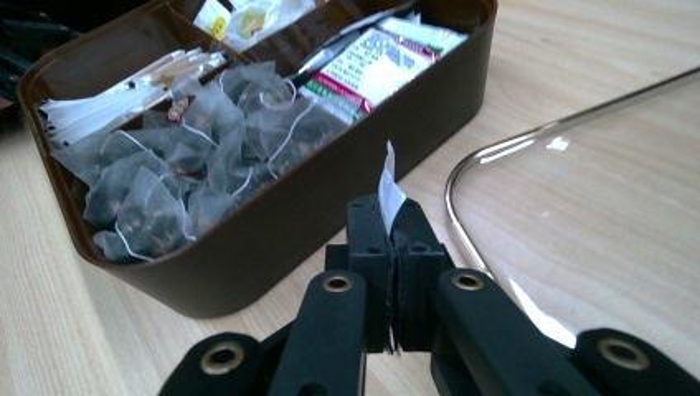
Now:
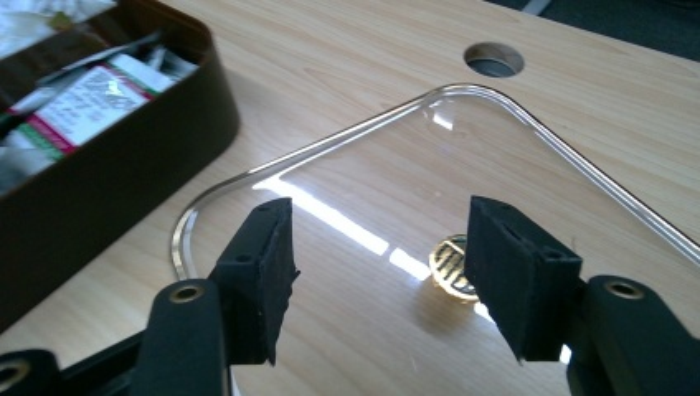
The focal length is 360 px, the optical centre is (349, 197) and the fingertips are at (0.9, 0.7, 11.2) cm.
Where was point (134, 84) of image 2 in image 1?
[412, 43]
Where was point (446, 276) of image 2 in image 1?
out of view
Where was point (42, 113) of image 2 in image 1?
[327, 71]
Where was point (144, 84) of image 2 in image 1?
[423, 42]
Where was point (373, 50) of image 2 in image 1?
[623, 16]
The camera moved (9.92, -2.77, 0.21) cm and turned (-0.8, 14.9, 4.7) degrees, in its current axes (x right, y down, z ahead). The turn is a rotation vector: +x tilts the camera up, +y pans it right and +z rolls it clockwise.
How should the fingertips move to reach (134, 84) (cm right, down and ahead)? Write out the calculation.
In image 1: (412, 43)
Lens distortion: small
With the camera's turn undone = (412, 43) rotated by (0.8, -14.9, -4.7) degrees = (305, 37)
Disparity in x = 305 - 134 = 171 px
Pixels from centre = 305 - 349 = -44 px
Depth = (focal length · move right - pixels from centre · move ahead) / disparity = (360 · 9.92 - (-44) · 0.21) / 171 = (3571.2 - (-9.24)) / 171 = 3580.44 / 171 = 20.9 cm
Right of the camera = (x - centre x) · depth / focal length = (134 - 349) · 20.9 / 360 = -12.5 cm
Down from the camera = (y - centre y) · depth / focal length = (84 - 197) · 20.9 / 360 = -6.6 cm
Offset = (right, down, depth) - fingertips = (-12.5, -6.6, 20.9) - (0.9, 0.7, 11.2) = (-13.4, -7.3, 9.7) cm
Between the fingers? no
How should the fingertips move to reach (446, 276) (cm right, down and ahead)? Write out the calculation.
In image 1: out of view, so can't triangulate
Estimated depth ≈ 16.4 cm
Right of the camera = (x - centre x) · depth / focal length = (446 - 349) · 16.4 / 360 = 4.4 cm
Down from the camera = (y - centre y) · depth / focal length = (276 - 197) · 16.4 / 360 = 3.6 cm
Offset = (right, down, depth) - fingertips = (4.4, 3.6, 16.4) - (0.9, 0.7, 11.2) = (3.5, 2.9, 5.2) cm
Between the fingers? no
